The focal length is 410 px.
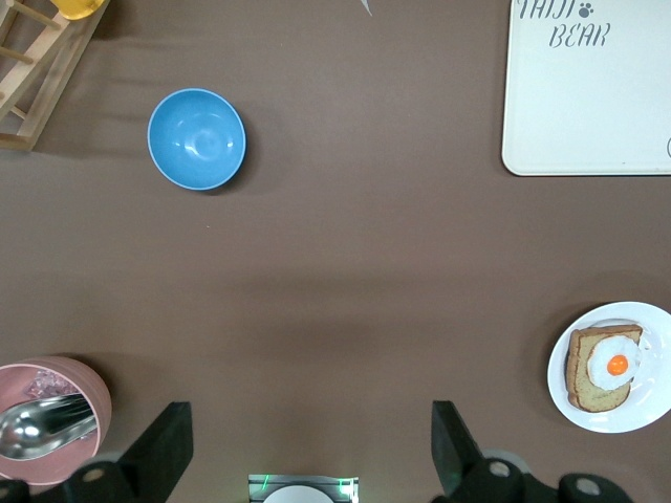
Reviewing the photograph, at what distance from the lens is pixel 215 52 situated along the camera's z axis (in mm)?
572

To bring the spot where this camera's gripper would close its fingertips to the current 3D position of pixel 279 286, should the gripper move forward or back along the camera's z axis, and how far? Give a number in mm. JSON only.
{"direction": "forward", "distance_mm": 473}

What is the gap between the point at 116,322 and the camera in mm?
651

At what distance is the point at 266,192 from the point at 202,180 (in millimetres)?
92

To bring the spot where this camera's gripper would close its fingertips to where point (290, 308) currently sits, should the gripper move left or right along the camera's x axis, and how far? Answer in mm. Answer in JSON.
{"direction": "left", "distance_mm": 65}

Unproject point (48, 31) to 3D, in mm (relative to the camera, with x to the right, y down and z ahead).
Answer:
(-373, -288, 519)

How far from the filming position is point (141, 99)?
58.5 centimetres

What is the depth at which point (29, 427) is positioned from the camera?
23.84 inches

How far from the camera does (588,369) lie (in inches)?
24.37

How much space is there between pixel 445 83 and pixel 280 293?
0.396m

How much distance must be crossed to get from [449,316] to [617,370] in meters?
0.265

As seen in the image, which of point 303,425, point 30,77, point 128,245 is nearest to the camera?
point 30,77

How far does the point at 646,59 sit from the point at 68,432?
40.07 inches

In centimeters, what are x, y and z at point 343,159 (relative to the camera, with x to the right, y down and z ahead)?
(0.7, -14.2, 59.9)

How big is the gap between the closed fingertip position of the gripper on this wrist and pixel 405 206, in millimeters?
481

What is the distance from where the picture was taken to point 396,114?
1.925 feet

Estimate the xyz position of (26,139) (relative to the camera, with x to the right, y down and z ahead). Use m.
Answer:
(-0.448, -0.167, 0.578)

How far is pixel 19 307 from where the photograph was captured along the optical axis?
64.8cm

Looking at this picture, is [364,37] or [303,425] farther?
[303,425]

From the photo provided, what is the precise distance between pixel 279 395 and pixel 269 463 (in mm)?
132

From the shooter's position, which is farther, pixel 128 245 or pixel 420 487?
pixel 420 487

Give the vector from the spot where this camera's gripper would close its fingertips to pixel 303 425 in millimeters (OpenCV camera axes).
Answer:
(-49, 224, 518)

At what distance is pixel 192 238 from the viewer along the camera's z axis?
624 mm

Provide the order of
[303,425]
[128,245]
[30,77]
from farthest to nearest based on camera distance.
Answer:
[303,425], [128,245], [30,77]

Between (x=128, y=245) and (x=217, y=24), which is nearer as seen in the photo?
(x=217, y=24)

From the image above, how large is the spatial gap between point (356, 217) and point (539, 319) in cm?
33.4

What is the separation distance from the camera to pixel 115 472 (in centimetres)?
10.5
